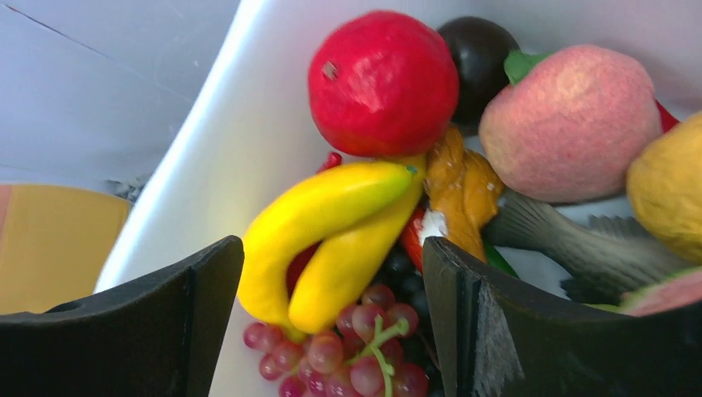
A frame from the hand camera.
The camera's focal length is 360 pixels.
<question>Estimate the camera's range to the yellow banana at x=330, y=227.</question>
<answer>19.4 centimeters.</answer>
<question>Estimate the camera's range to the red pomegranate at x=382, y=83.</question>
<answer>14.9 centimeters.</answer>
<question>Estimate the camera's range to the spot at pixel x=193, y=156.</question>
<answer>18.6 centimeters.</answer>
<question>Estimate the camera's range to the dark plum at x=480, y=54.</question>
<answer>18.6 centimeters.</answer>
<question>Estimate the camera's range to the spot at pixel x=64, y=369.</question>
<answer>5.5 centimeters.</answer>
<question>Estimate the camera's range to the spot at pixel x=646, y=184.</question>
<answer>13.1 centimeters.</answer>
